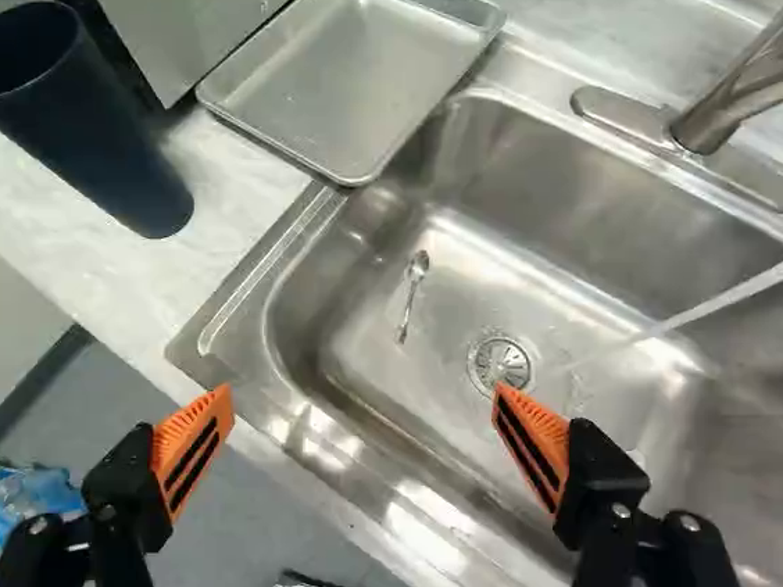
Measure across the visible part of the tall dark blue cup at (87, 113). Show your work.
Real size ≈ 7.9 cm
Edges: (46, 165), (117, 76)
Size in pixels = √((117 - 46)² + (165 - 76)²) = 114 px
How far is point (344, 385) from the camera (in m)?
0.487
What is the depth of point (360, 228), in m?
0.391
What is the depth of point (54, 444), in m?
1.072
